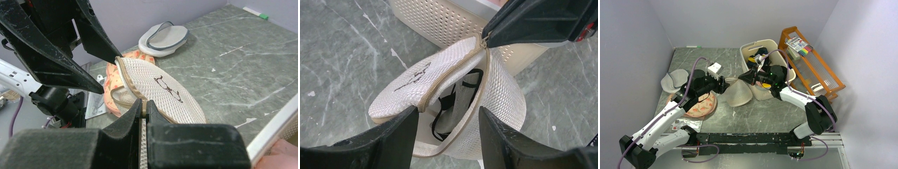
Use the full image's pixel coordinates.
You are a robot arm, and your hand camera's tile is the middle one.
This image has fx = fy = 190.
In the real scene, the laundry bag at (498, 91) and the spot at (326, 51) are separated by 39.2 cm, point to point.
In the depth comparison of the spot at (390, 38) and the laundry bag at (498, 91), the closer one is the laundry bag at (498, 91).
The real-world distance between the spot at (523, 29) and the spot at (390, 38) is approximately 34.2 cm.
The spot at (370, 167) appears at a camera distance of 6.8 cm.
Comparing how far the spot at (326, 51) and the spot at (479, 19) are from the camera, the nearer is the spot at (479, 19).
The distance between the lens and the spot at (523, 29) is 16.3 cm.
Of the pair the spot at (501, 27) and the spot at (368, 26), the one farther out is the spot at (368, 26).
